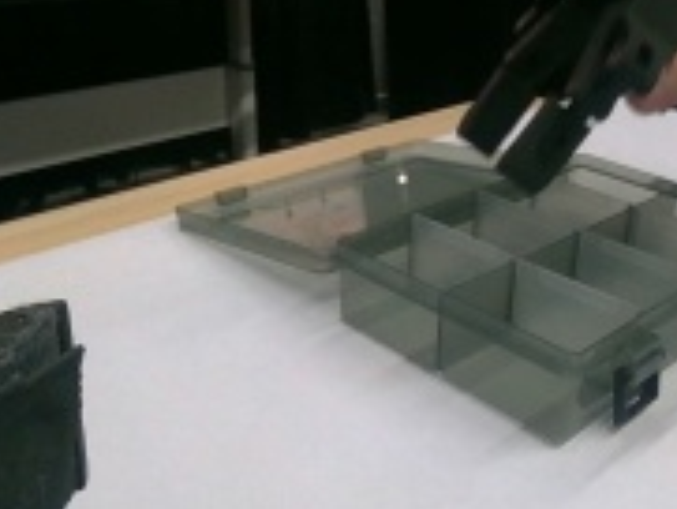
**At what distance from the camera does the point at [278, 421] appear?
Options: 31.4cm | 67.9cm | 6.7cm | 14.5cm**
31.4cm

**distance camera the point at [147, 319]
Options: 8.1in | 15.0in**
15.0in

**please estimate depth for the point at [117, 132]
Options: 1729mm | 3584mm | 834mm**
1729mm

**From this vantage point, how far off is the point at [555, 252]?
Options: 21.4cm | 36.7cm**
36.7cm

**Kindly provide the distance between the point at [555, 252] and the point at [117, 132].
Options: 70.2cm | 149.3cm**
149.3cm

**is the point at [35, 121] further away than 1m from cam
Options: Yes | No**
Yes

